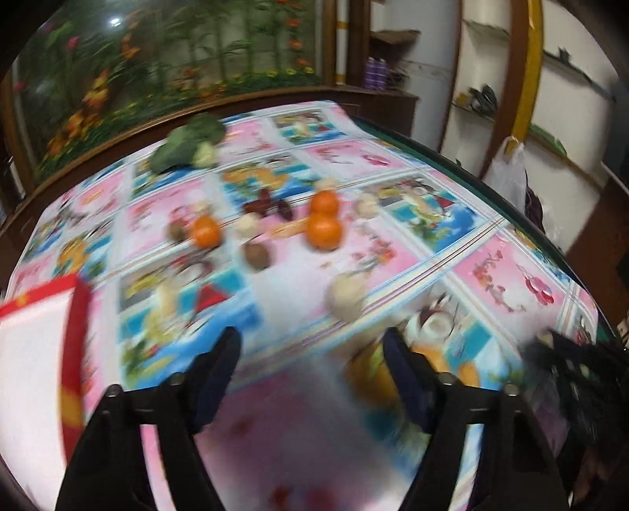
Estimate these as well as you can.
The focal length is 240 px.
**Question:** What's farther from the viewpoint: the surface at (229,147) or the surface at (206,102)?
**Answer:** the surface at (206,102)

**Question:** I'm trying to figure out how much farther back the surface at (376,134) is than the surface at (383,418). Any idea, in centimetres?
**Answer:** 27.0 cm

**Question:** Length of the straight line joining the surface at (376,134) and the surface at (292,98), in centimetres?
**Answer:** 89.5 cm

**Question:** What distance is there between the surface at (457,205) and the surface at (206,102), in centimetres?
**Answer:** 113.8 cm

**Question:** Please give distance of the surface at (145,248) from the surface at (229,147). [centimetres]
**Answer:** 22.3 cm

**Question:** In this image, which is closer: the surface at (145,248) or the surface at (292,98)?
**Answer:** the surface at (145,248)

**Question:** In this photo, does the surface at (457,205) lie less than 55 cm from the point the shot was taken from? (yes/no)
**Answer:** yes

